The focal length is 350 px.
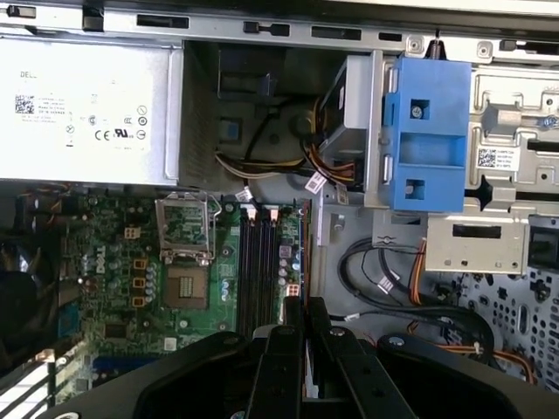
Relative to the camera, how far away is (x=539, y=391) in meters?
0.080

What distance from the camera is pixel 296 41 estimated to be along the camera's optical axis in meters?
0.184

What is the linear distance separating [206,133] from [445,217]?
0.597 feet

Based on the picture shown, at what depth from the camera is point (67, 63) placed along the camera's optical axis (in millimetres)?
189

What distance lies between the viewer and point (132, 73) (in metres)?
0.190

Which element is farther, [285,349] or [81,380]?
[81,380]

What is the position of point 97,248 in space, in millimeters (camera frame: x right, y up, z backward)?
(-178, -34, -335)

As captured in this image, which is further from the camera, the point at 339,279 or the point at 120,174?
the point at 339,279

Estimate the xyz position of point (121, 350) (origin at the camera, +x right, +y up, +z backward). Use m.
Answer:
(-0.157, -0.136, -0.340)

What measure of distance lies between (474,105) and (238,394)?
0.636 ft

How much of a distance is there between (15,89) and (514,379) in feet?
0.835

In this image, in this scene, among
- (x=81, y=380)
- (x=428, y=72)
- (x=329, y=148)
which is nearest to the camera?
(x=428, y=72)

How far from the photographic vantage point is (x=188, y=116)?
208 mm

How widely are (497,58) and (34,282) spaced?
0.342 metres

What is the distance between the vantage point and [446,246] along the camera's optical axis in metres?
0.197

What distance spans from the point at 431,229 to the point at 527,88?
98mm

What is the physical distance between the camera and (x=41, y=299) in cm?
26.6

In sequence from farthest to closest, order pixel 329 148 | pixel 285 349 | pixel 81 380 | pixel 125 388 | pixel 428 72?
pixel 81 380, pixel 329 148, pixel 428 72, pixel 285 349, pixel 125 388

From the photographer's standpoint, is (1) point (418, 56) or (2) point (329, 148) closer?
(1) point (418, 56)

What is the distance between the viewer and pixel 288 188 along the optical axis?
0.348 meters

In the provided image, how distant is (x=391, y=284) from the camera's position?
35.3 cm

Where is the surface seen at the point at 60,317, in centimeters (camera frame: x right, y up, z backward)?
(-20.4, -9.6, -31.7)

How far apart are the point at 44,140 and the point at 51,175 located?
0.019 m
